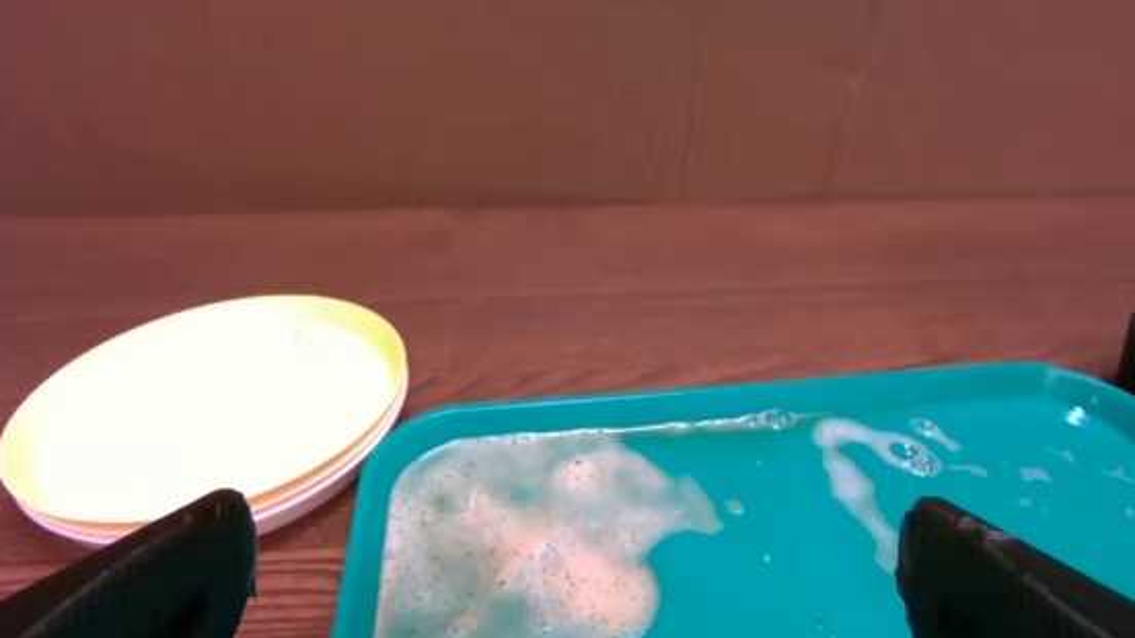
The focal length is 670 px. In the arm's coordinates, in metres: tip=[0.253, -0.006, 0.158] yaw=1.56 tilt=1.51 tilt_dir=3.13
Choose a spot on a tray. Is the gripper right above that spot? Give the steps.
Tray: at (1070, 455)
Spot straight below the gripper: below the picture
Error right in the picture ~ 0.261 m
Error up in the picture ~ 0.194 m
Picture right, in the arm's axes = (cos(yaw), sin(yaw)) = (cos(1.56), sin(1.56)) = (0.011, 1.000)
Picture up, in the arm's axes = (-sin(yaw), cos(yaw)) = (-1.000, 0.011)
Move = error right * picture right + error up * picture up = 0.261 * (0.011, 1.000) + 0.194 * (-1.000, 0.011) = (-0.191, 0.263) m
New position = tip + move = (0.253, -0.006) + (-0.191, 0.263) = (0.062, 0.257) m
Distance to move = sqrt((-0.191)**2 + 0.263**2) = 0.325 m
Lined up (within 0.02 m)? 0.325 >= 0.02, so no
